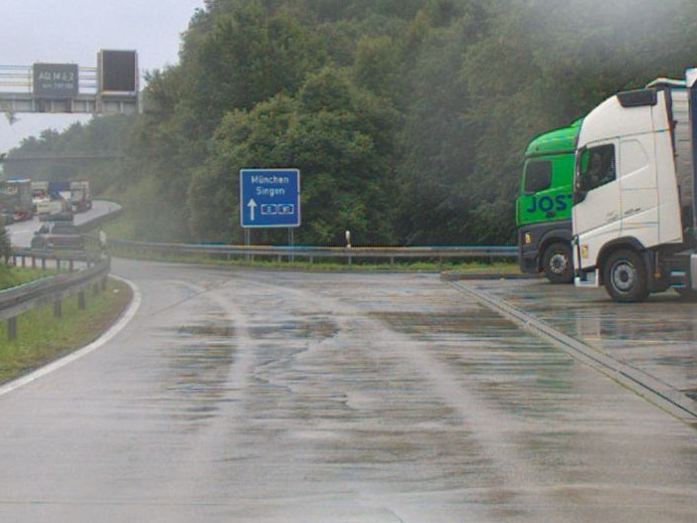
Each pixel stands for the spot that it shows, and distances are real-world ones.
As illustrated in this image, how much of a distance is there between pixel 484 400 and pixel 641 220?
16572 mm

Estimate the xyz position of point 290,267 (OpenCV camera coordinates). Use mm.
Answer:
(-2198, 219, 61311)

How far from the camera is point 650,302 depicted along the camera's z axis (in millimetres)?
29823

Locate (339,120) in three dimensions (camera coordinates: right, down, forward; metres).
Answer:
(-0.40, -5.94, 71.17)

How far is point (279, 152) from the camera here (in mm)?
70933

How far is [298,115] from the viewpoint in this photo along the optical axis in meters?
72.3

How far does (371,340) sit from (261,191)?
1794 inches

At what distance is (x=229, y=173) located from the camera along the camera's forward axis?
71.6 metres

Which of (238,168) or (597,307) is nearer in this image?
(597,307)

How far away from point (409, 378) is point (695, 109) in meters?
14.3

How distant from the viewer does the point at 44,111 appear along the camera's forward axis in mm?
62194

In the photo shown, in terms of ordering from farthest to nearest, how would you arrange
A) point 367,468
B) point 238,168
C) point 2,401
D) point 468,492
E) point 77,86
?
point 238,168, point 77,86, point 2,401, point 367,468, point 468,492

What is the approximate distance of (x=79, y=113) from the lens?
62933mm

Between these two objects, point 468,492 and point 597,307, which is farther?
point 597,307

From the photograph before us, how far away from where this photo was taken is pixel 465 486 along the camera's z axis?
31.1 ft

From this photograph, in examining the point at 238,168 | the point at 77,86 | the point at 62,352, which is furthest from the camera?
the point at 238,168

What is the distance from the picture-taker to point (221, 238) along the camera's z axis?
72867mm

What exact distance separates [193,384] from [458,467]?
224 inches

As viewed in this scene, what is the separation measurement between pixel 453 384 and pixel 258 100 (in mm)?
64397

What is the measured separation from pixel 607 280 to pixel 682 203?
2.23 m

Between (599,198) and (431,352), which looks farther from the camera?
(599,198)

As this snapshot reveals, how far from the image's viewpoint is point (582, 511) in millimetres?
8675

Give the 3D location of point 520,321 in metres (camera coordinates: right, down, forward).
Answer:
(2.75, 0.92, 25.79)
